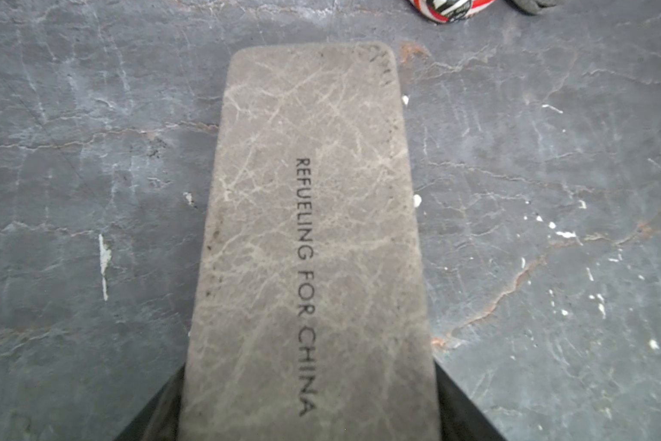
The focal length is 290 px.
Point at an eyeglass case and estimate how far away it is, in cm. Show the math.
Position in the image: (315, 230)
Opposite edges: (202, 249), (420, 249)
Apparent size = 420 - 202 = 218 px
Actual size ≈ 6.6 cm
Distance = focal length × actual size / apparent size = 290 × 6.6 / 218 = 8.8 cm
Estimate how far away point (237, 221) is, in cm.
9.2
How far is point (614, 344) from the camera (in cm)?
16.4
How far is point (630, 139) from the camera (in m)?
0.192
